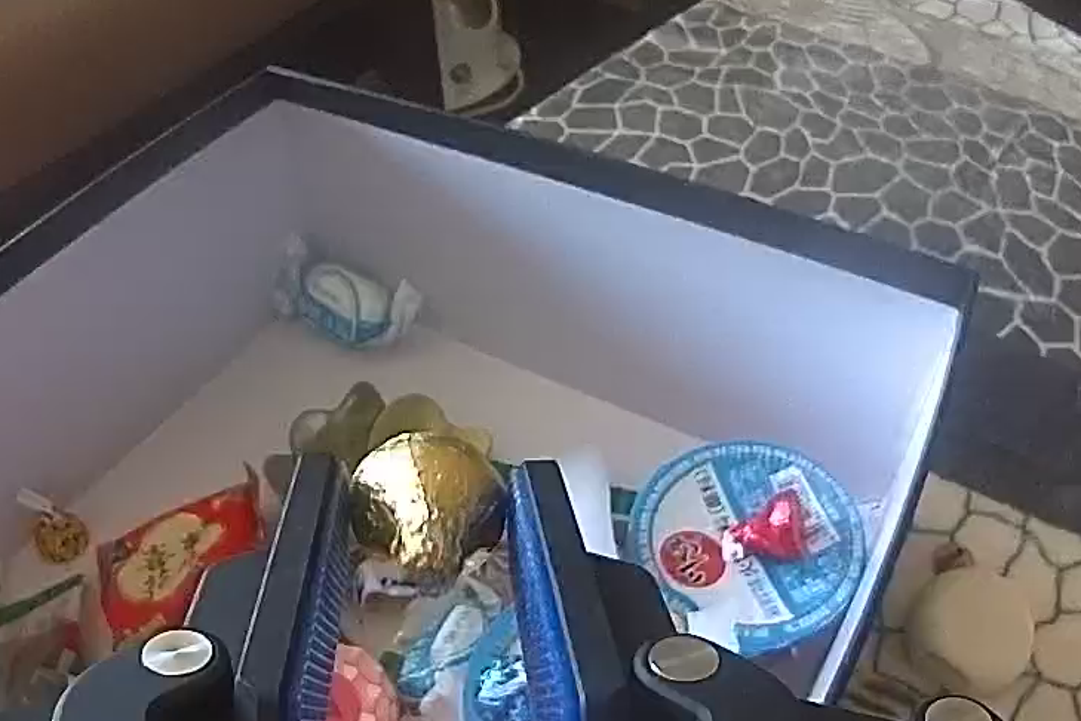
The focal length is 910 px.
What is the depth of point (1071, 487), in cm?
28.8
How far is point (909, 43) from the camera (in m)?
0.568
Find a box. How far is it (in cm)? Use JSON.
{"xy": [622, 313], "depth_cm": 32.6}
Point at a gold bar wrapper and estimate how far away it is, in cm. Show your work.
Location: (424, 502)
Edge pixels: (359, 464), (491, 540)
Size in pixels = √((491 − 359)² + (540 − 464)²) = 152 px
Physical size ≈ 2.0 cm
Depth = focal length × physical size ÷ size in pixels = 910 × 2.0 ÷ 152 = 12.0 cm
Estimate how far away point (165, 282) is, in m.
0.357
